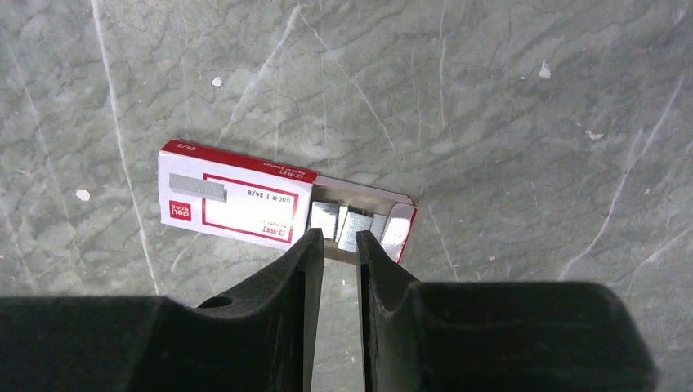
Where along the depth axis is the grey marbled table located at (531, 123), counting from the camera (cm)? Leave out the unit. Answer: 14.8
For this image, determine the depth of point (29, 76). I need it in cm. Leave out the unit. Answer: 15.6
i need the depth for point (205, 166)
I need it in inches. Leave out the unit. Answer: 6.0
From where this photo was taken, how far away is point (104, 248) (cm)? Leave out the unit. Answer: 19.3
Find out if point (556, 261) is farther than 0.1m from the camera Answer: Yes
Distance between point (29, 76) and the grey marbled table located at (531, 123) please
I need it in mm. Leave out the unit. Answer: 220
